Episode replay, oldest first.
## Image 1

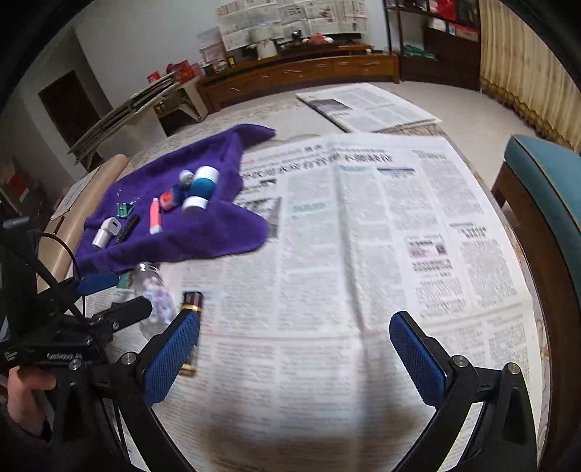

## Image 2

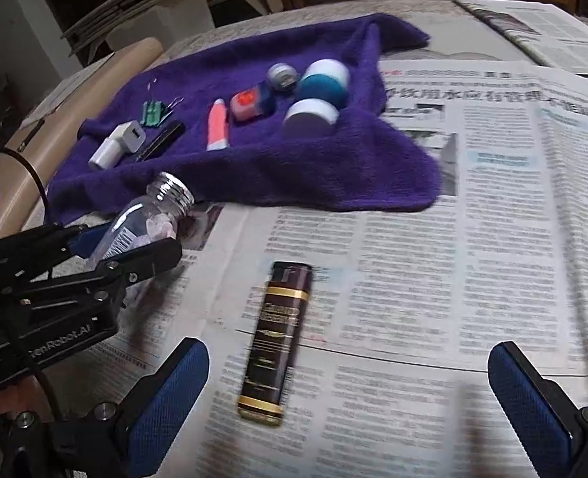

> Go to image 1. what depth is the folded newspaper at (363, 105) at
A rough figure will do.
36 centimeters
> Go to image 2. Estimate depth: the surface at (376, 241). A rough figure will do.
17 centimeters
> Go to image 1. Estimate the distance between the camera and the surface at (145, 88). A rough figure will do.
93 centimeters
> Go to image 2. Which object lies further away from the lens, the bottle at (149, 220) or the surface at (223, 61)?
the surface at (223, 61)
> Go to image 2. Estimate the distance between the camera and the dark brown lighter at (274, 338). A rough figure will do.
15 centimeters
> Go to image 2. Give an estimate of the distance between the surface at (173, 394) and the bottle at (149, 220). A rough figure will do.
12 centimeters
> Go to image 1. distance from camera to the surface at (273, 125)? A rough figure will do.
38 centimeters
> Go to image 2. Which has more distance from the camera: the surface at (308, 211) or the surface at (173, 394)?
the surface at (308, 211)
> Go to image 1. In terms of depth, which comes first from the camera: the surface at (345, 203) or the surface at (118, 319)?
the surface at (118, 319)
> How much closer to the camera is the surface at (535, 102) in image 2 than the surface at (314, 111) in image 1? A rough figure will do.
19 centimeters
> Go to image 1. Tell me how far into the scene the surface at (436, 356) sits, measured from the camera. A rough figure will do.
7 centimeters
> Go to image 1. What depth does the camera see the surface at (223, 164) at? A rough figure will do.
26 centimeters
